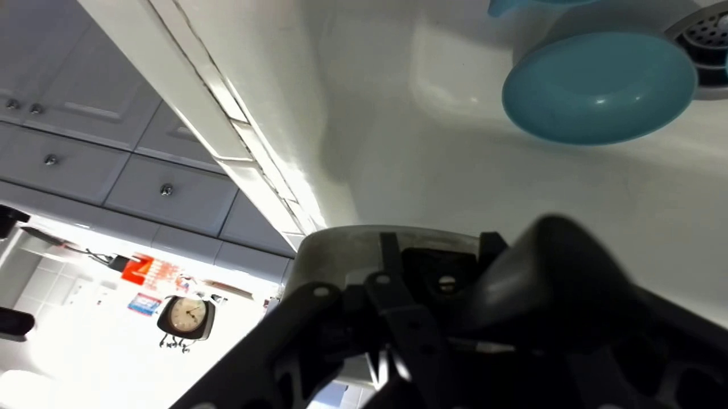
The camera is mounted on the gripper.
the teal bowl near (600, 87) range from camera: 0.382 m
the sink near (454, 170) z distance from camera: 0.453 m
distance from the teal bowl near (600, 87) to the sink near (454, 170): 0.155 m
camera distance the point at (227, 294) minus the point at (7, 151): 0.267 m
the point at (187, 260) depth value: 0.924 m
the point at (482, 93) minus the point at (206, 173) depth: -0.528 m
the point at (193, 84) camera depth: 0.206 m
